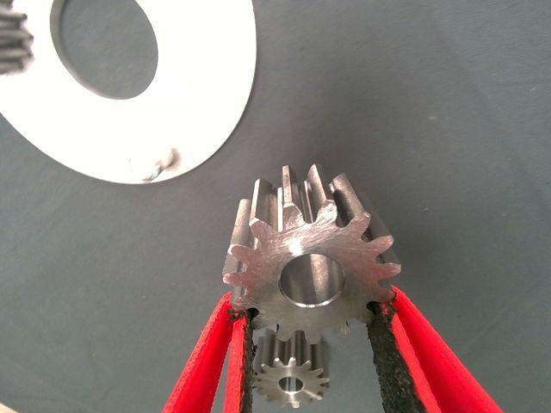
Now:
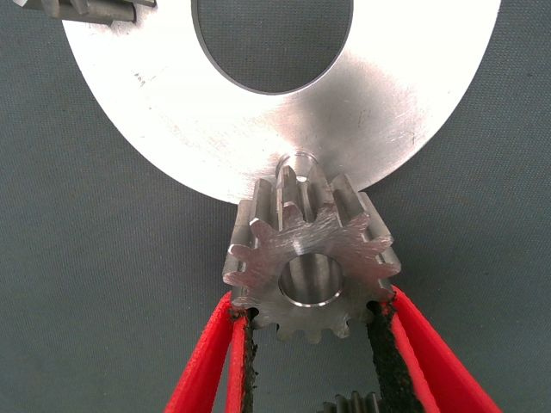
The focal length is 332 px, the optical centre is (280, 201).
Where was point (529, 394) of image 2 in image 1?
[423, 306]
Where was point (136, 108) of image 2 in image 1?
[43, 128]
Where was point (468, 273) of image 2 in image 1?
hidden
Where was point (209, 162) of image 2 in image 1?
[103, 157]
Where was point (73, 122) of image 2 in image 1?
[9, 146]
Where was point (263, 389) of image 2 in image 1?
hidden
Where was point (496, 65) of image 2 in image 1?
[277, 48]
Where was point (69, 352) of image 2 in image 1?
[58, 323]
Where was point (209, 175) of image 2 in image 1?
[106, 166]
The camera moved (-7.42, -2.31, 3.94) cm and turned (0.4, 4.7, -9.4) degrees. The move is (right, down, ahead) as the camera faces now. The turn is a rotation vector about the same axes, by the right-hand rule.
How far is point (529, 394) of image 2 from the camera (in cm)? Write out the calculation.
Same point in image 1: (423, 306)
Lens distortion: small
With the camera's turn undone = (423, 306) rotated by (-0.4, -4.7, 9.4) degrees = (374, 325)
Shift in x = 374 - 529 = -155 px
Pixels from centre = 374 - 280 = 94 px
Depth = (focal length * move right - pixels from centre * move ahead) / shift = (332 * (-7.42) - 94 * 3.94) / (-155) = (-2463.44 - 370.36) / (-155) = -2833.8 / (-155) = 18.3 cm
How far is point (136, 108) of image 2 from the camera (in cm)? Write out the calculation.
Same point in image 1: (43, 128)
Lens distortion: small
With the camera's turn undone = (43, 128) rotated by (-0.4, -4.7, 9.4) degrees = (16, 83)
Shift in x = 16 - 136 = -120 px
Pixels from centre = 16 - 280 = -264 px
Depth = (focal length * move right - pixels from centre * move ahead) / shift = (332 * (-7.42) - (-264) * 3.94) / (-120) = (-2463.44 - (-1040.16)) / (-120) = -1423.28 / (-120) = 11.9 cm
